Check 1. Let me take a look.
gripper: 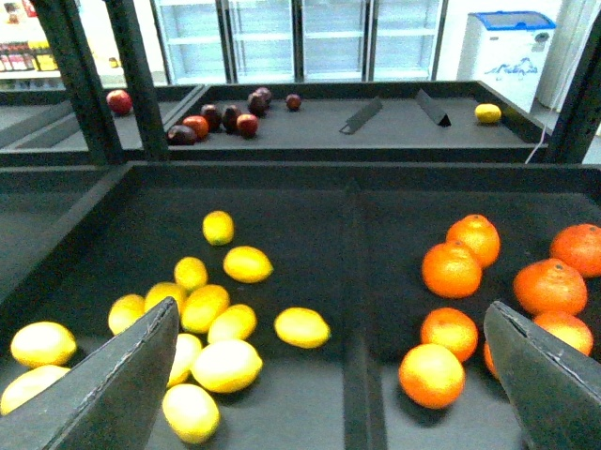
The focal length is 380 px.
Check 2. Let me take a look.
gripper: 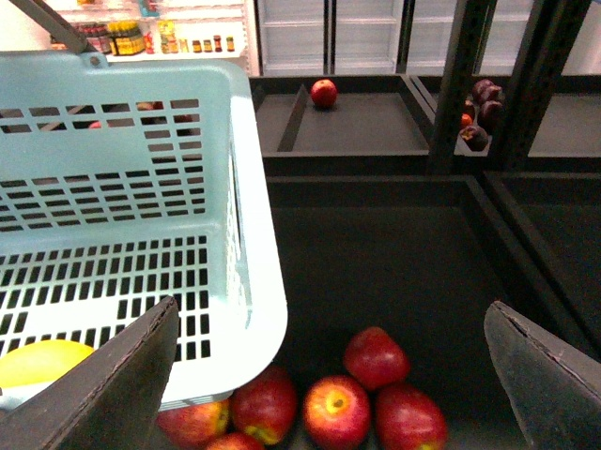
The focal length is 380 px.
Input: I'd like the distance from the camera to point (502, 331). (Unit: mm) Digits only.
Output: 91
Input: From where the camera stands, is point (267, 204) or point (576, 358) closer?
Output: point (576, 358)
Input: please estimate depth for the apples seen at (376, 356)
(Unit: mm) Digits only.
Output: 441
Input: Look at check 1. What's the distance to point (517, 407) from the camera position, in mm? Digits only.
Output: 88
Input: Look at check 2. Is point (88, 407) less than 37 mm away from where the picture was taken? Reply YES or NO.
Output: NO
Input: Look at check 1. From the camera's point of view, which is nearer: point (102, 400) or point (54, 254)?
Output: point (102, 400)
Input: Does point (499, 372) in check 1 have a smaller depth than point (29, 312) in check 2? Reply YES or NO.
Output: YES
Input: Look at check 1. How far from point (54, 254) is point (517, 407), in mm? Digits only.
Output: 781
